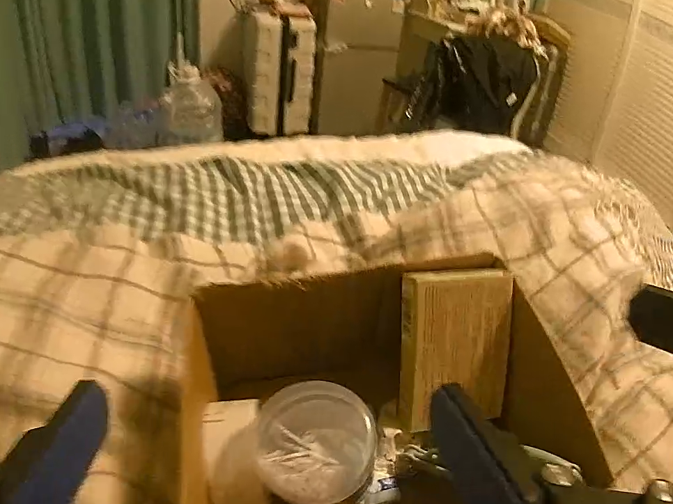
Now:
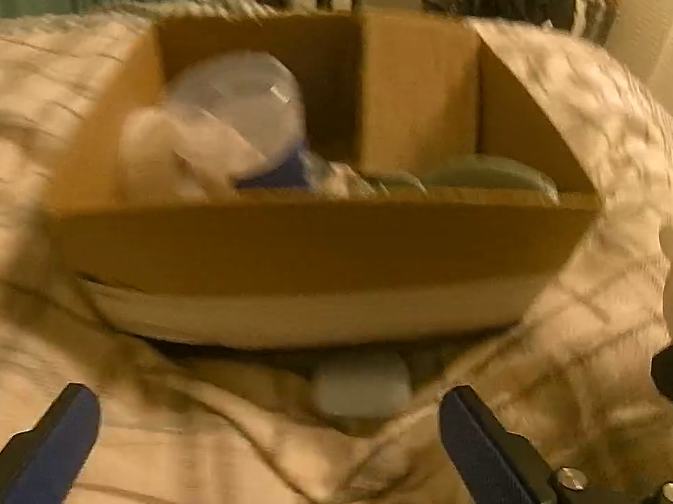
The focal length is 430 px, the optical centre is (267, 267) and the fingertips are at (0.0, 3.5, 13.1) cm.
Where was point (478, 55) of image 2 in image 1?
[512, 302]
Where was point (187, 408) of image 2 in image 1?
out of view
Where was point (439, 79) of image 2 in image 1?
[478, 337]
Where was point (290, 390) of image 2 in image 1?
out of view
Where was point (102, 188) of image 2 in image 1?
out of view
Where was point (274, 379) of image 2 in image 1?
out of view
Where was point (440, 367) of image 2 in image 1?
out of view
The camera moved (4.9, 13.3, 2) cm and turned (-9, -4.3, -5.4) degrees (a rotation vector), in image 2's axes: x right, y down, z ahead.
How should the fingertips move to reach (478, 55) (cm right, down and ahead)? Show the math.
Same point in image 1: (512, 302)
Lens distortion: too large to triangulate
Depth by eye ~ 21.9 cm
Right of the camera ~ 13.1 cm
Down from the camera ~ -13.2 cm
Offset = (right, down, depth) - fingertips = (13.1, -13.2, 21.9) - (0.0, 3.5, 13.1) = (13.1, -16.7, 8.8) cm
Between the fingers? no
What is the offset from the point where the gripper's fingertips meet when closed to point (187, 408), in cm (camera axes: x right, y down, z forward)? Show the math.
Same point in image 1: out of view, so can't triangulate
Depth by eye ~ 17.6 cm
Right of the camera ~ -3.4 cm
Down from the camera ~ 6.1 cm
Offset = (right, down, depth) - fingertips = (-3.4, 6.1, 17.6) - (0.0, 3.5, 13.1) = (-3.4, 2.6, 4.5) cm
Between the fingers? no
